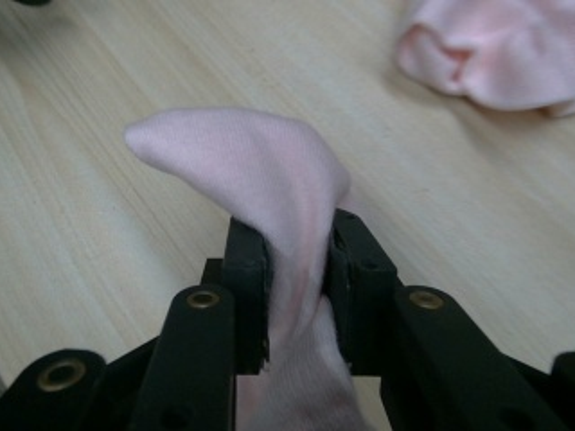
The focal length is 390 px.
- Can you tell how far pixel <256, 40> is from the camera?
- 168mm
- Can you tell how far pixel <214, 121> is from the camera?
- 94mm
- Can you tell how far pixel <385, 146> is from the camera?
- 154mm
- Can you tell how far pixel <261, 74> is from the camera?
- 163mm
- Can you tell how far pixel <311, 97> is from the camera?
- 160mm
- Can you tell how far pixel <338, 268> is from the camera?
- 85mm
